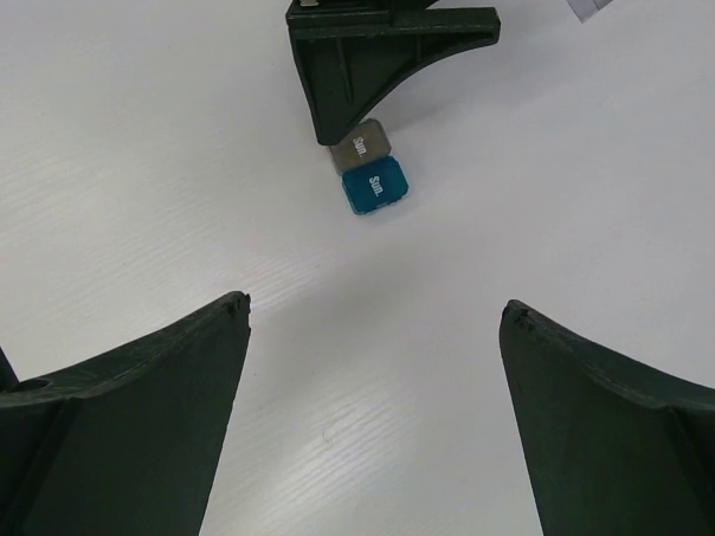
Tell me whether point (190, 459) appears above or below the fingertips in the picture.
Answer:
Below
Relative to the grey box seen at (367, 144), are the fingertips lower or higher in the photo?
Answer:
Lower
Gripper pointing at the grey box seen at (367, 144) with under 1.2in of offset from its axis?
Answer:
Nope
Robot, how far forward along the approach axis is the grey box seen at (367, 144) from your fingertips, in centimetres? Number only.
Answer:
16.9
